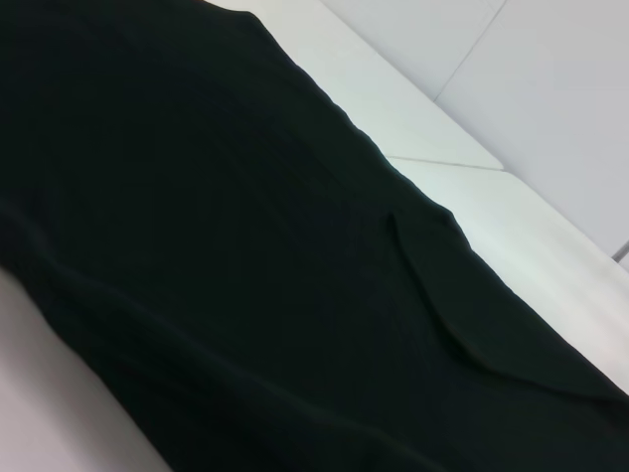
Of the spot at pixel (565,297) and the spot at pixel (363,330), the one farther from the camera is the spot at pixel (565,297).
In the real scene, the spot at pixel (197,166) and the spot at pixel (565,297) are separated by 0.42m, point to point.
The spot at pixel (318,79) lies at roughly 0.75m from the camera.
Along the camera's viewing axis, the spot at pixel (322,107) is 0.66m out.
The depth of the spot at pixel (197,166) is 0.42m.
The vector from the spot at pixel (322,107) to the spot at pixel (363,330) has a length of 0.35m.
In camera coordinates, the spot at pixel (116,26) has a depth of 0.54m.
